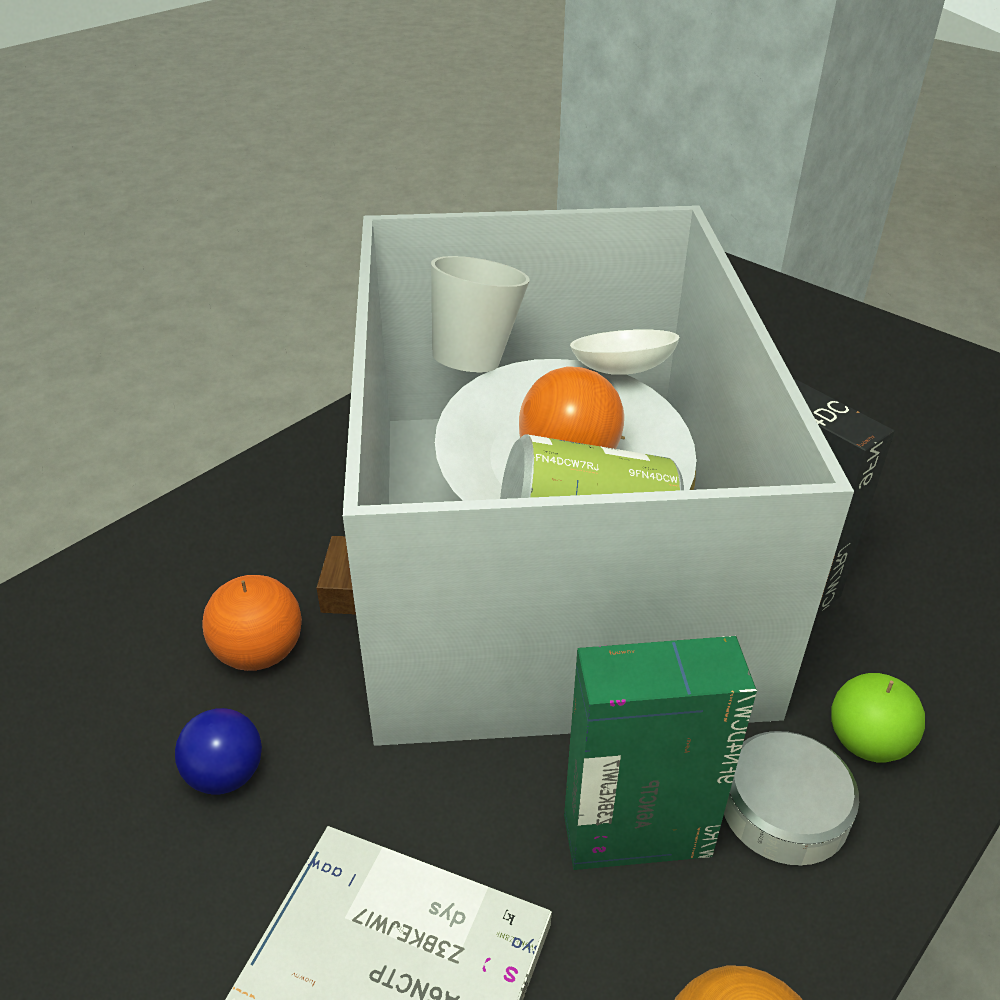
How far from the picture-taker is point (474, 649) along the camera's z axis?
2.128 feet

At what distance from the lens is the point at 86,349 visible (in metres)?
2.48

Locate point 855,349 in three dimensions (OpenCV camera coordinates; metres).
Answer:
(0.402, -0.170, 1.115)

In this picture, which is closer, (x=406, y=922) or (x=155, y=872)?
(x=406, y=922)

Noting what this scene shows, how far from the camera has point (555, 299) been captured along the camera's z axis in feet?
3.04

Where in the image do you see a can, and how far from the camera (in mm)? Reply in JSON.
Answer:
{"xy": [791, 799], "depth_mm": 636}

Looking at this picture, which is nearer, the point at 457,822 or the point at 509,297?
the point at 457,822

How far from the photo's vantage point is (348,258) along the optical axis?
9.359ft

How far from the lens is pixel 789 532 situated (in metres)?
0.60

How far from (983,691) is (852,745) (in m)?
0.14

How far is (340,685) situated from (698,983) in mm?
341

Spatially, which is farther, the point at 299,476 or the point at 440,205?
the point at 440,205

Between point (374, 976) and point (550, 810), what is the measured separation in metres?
0.16

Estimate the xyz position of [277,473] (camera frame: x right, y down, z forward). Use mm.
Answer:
(-213, -25, 944)

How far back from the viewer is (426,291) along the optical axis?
2.992ft

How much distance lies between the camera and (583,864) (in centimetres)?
63.2

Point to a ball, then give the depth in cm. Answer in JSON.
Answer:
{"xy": [218, 751], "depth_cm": 64.4}

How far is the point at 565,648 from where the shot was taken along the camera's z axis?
0.66 m

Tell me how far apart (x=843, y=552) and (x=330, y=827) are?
0.43 metres
